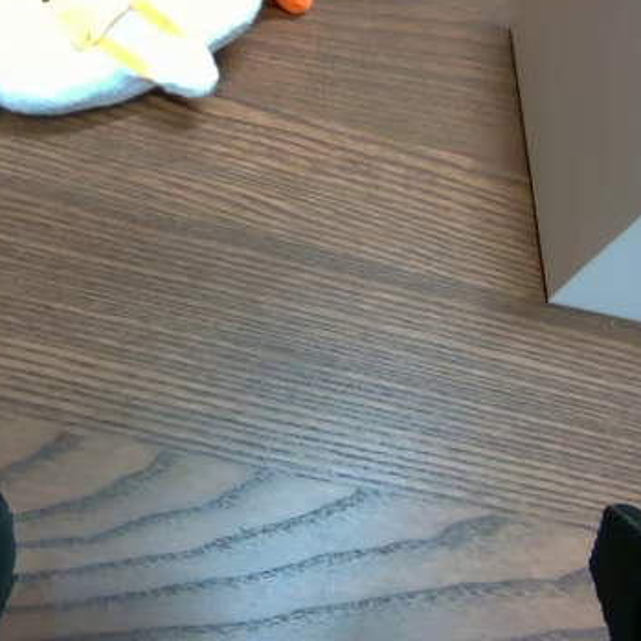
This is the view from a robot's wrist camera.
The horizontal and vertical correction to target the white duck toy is 3.5 in to the left and 2.6 in up.
